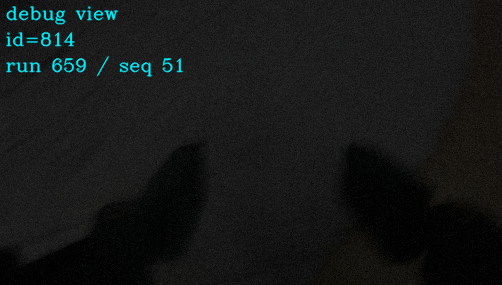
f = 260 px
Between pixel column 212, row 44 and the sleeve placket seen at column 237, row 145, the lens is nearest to the sleeve placket seen at column 237, row 145.
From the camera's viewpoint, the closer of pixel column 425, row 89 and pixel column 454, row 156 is pixel column 454, row 156.
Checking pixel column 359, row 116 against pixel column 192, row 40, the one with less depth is pixel column 359, row 116.
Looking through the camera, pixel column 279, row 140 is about 6.0 inches away.
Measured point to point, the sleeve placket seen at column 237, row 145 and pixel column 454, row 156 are 4.9 inches apart.
